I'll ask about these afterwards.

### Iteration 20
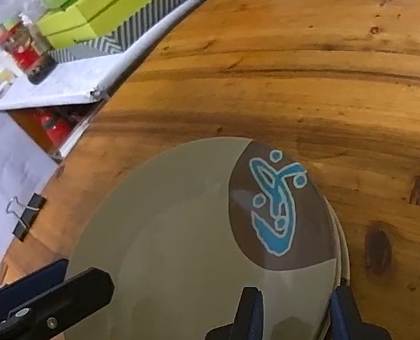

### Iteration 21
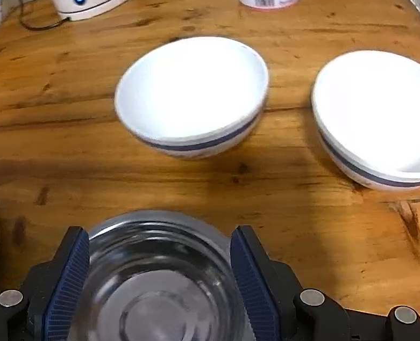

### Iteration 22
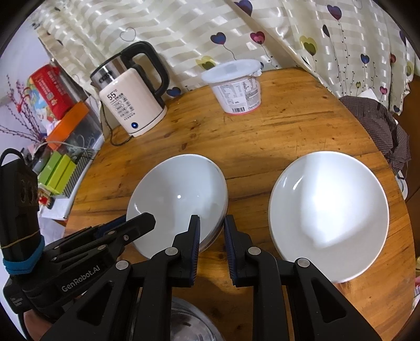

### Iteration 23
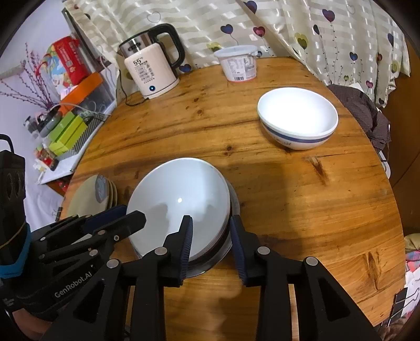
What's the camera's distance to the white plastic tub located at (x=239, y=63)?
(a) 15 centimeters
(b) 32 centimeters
(b) 32 centimeters

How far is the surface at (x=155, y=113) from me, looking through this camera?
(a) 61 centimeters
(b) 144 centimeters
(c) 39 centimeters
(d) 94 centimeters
(c) 39 centimeters

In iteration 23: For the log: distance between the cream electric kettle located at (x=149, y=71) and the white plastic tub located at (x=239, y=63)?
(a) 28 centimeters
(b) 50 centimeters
(a) 28 centimeters

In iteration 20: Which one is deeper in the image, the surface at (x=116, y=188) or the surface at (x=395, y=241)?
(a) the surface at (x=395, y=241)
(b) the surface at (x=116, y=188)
(b) the surface at (x=116, y=188)

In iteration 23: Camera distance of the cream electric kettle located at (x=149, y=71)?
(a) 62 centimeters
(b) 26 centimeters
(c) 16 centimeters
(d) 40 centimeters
(d) 40 centimeters

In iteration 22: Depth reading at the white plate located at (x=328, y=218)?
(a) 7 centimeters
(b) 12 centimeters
(b) 12 centimeters

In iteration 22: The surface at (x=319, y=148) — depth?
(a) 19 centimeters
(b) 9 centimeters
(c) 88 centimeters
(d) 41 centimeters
(a) 19 centimeters

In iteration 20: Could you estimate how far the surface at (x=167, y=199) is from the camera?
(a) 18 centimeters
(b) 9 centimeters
(a) 18 centimeters

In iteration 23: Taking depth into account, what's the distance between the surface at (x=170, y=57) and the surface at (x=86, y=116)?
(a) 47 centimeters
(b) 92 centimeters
(a) 47 centimeters

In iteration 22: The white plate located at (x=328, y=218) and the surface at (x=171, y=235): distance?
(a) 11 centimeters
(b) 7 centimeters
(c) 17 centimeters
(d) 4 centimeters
(c) 17 centimeters

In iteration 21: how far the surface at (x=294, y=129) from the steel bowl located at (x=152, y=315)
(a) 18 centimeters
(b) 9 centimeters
(a) 18 centimeters

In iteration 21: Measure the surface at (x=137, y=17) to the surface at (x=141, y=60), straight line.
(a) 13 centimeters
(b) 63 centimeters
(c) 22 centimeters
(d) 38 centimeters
(c) 22 centimeters

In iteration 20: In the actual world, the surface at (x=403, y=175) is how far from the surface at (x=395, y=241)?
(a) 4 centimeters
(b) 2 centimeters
(a) 4 centimeters

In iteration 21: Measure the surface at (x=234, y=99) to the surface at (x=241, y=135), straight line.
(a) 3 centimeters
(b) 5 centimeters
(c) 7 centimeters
(b) 5 centimeters

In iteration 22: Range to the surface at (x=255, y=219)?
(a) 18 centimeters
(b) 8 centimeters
(a) 18 centimeters

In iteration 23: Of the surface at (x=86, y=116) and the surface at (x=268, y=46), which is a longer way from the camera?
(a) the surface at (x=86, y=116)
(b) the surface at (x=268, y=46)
(a) the surface at (x=86, y=116)

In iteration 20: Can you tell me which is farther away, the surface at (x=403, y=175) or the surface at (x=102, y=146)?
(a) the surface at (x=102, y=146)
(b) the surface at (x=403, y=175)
(a) the surface at (x=102, y=146)

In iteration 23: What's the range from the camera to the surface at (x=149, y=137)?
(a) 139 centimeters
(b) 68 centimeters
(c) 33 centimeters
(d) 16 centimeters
(c) 33 centimeters

